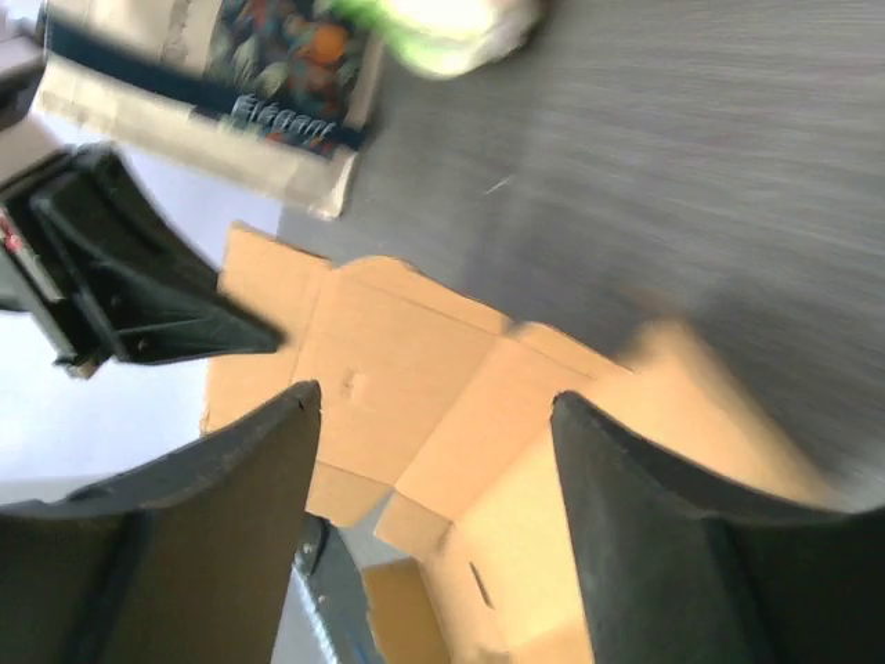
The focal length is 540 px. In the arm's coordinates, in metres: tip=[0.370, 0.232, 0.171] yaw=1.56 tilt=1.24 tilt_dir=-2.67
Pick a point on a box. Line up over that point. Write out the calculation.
Box: at (440, 388)
Spot straight below the gripper: (711, 398)
Error right in the picture: about -0.109 m
Error up in the picture: about 0.005 m
Picture right, in the arm's axes = (cos(yaw), sin(yaw)) = (cos(1.56), sin(1.56)) = (0.011, 1.000)
Picture up, in the arm's axes = (-sin(yaw), cos(yaw)) = (-1.000, 0.011)
Move = error right * picture right + error up * picture up = -0.109 * (0.011, 1.000) + 0.005 * (-1.000, 0.011) = (-0.006, -0.109) m
Goal = tip + move = (0.370, 0.232) + (-0.006, -0.109) = (0.364, 0.123) m
Distance to move = sqrt((-0.006)^2 + (-0.109)^2) = 0.109 m
Lined up to begin with (within 0.02 m)? 0.109 >= 0.02, so no
